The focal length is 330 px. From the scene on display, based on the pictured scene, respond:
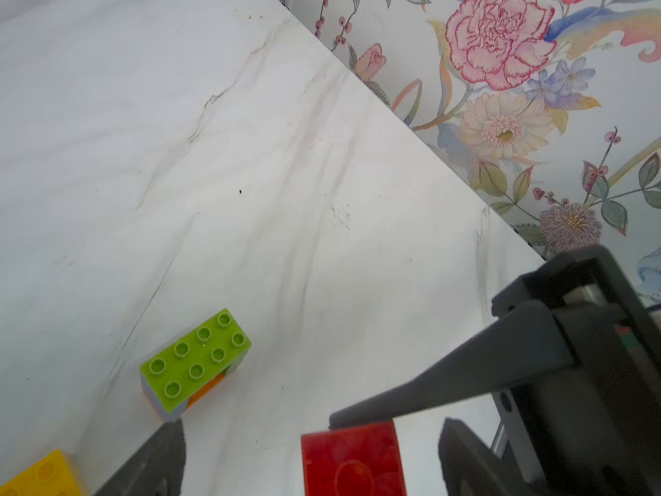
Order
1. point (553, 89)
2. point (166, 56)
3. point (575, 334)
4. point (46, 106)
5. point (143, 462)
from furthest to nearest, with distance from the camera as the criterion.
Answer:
point (553, 89) > point (166, 56) > point (46, 106) > point (575, 334) > point (143, 462)

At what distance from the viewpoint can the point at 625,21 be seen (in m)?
0.443

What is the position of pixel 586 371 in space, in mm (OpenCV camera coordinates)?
(73, 33, 99)

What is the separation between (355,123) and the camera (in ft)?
1.748

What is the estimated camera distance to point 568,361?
10.0cm

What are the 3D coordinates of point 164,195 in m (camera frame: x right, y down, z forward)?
(-0.167, -0.049, 0.327)

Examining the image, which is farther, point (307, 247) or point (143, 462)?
point (307, 247)

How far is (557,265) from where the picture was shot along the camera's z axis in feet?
0.398

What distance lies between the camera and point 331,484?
10.4cm

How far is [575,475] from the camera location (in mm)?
110

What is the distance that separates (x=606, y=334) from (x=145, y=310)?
286 mm

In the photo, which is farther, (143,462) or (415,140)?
(415,140)

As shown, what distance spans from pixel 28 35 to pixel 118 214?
249 mm

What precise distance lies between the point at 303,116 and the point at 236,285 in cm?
28.1

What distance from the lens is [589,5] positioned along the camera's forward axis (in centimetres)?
45.5

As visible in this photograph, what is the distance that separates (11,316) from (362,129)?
1.534ft

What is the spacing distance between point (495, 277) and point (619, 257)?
240 mm

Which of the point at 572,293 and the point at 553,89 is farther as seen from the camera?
the point at 553,89

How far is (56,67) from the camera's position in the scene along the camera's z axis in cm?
35.3

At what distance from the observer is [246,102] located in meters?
0.453

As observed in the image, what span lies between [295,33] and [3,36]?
0.415m

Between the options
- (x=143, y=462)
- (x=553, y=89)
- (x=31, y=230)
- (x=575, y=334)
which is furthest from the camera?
(x=553, y=89)

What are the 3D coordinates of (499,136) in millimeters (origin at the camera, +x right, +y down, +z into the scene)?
(285, -177, 584)
